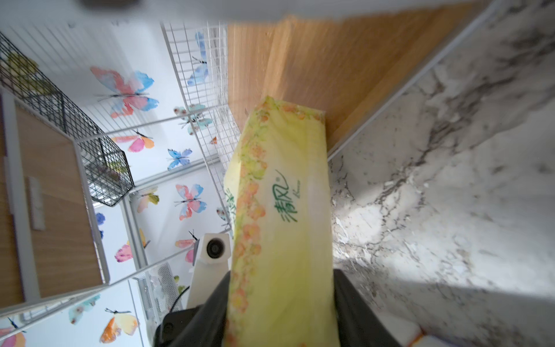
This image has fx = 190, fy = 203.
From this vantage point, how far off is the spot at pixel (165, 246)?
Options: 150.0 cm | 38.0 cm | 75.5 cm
75.5 cm
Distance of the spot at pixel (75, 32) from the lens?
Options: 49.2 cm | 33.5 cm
33.5 cm
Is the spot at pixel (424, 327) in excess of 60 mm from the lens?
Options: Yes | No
Yes
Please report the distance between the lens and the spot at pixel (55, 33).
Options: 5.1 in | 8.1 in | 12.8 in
12.8 in
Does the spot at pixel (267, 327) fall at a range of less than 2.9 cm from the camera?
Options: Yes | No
No
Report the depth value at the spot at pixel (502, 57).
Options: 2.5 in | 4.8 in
2.5 in
